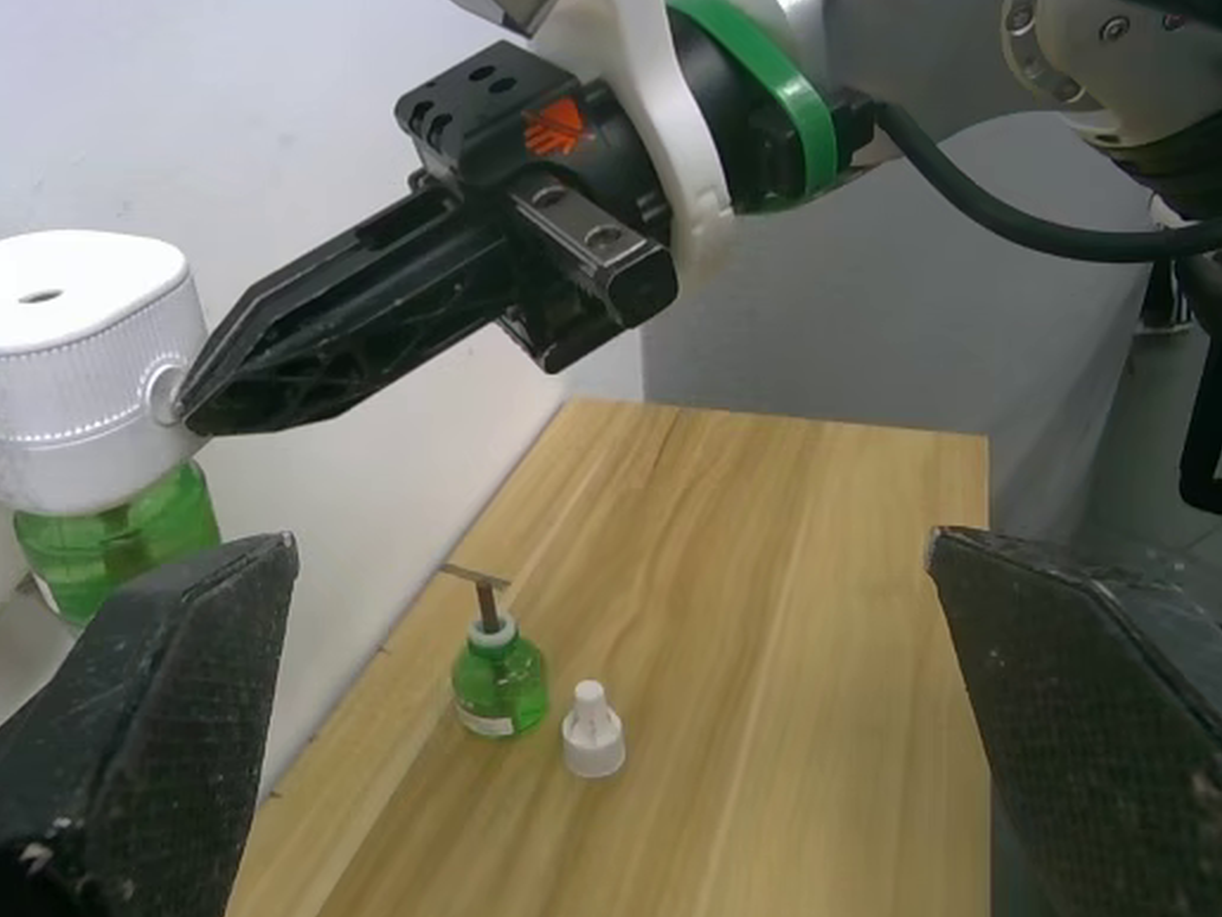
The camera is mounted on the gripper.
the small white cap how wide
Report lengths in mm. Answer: 26 millimeters
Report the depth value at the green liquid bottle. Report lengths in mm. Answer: 193 millimeters
